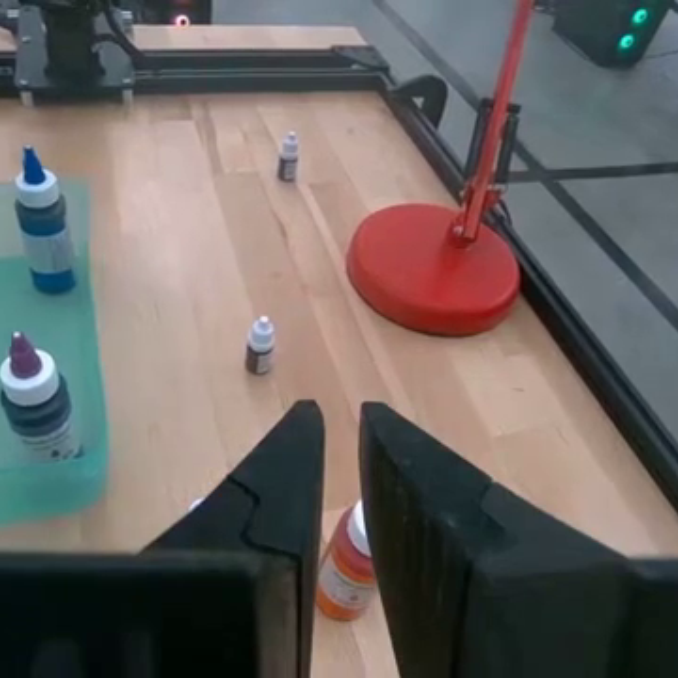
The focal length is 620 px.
Of the bigger blue bottle near <49, 253> and the orange bottle near <347, 567>, the more remote from the camera is the bigger blue bottle.
A grasp on the bigger blue bottle near <49, 253> requires a jaw opening of about 32 mm.
